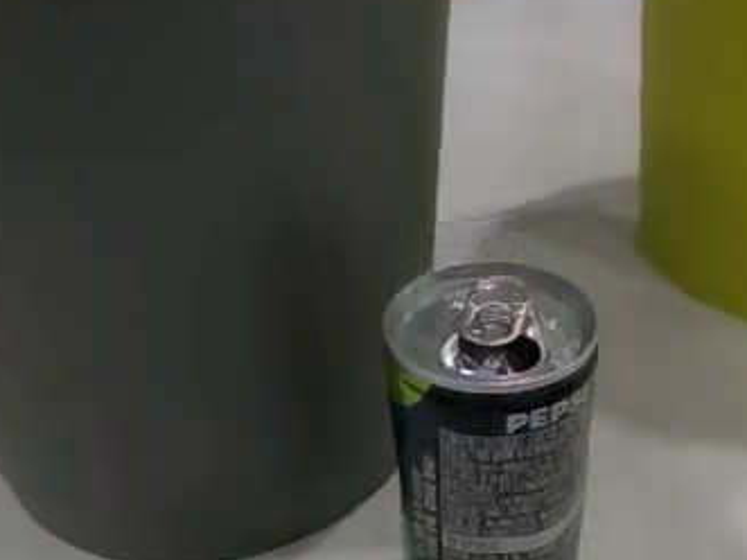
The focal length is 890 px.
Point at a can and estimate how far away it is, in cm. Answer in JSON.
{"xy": [493, 459], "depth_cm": 20.8}
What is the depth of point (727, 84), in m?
0.335
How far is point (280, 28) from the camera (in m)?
0.190
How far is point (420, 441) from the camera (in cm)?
21.2
